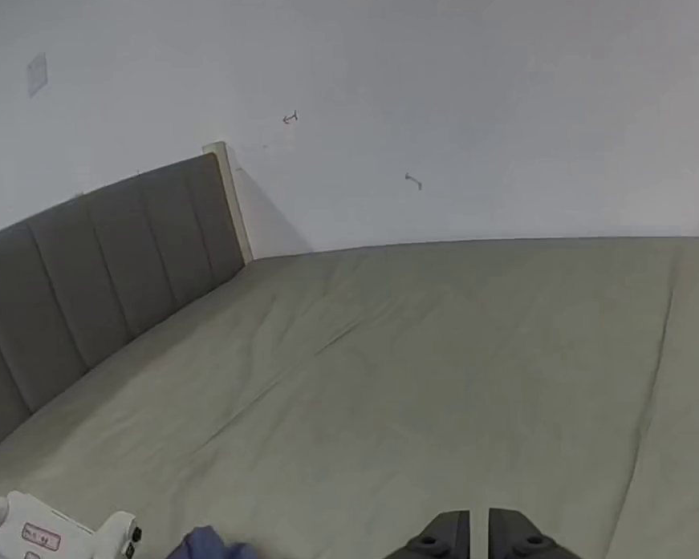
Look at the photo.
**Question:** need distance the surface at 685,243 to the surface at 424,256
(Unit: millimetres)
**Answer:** ~607 mm.

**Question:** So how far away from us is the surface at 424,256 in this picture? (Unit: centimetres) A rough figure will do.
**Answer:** ~106 cm.

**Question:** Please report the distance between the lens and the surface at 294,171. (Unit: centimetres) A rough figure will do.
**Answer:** ~130 cm.

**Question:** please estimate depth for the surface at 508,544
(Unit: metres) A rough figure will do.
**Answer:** ~0.08 m.

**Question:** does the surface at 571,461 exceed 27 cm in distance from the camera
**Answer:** Yep.

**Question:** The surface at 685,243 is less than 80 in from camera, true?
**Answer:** Yep.

